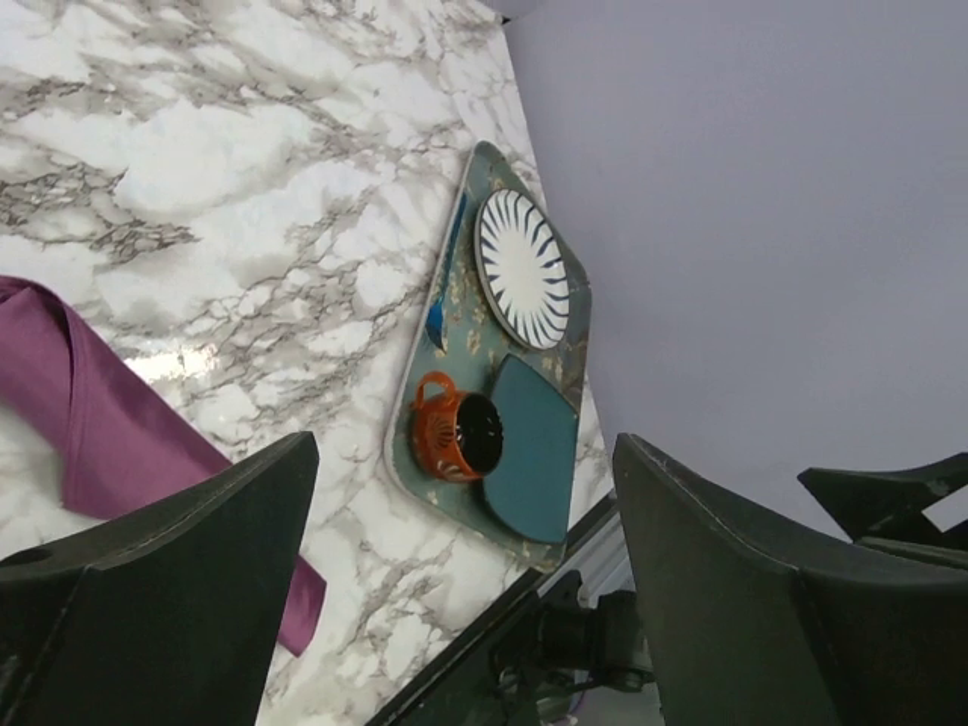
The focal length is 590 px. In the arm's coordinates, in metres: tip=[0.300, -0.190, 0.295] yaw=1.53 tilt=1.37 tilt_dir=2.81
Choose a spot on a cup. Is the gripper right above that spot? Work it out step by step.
Cup: at (459, 431)
Spot straight below the gripper: (42, 515)
Error right in the image ≈ 0.272 m
Error up in the image ≈ 0.090 m
Image right, in the arm's axes = (cos(yaw), sin(yaw)) = (cos(1.53), sin(1.53)) = (0.041, 0.999)
Image up, in the arm's axes = (-sin(yaw), cos(yaw)) = (-0.999, 0.041)
Move = error right · image right + error up · image up = 0.272 · (0.041, 0.999) + 0.090 · (-0.999, 0.041) = (-0.079, 0.275) m
Target = tip + move = (0.300, -0.190) + (-0.079, 0.275) = (0.221, 0.085) m
Distance to move = √((-0.079)² + 0.275²) = 0.286 m
Lined up (within 0.02 m)? 0.286 ≥ 0.02, so no
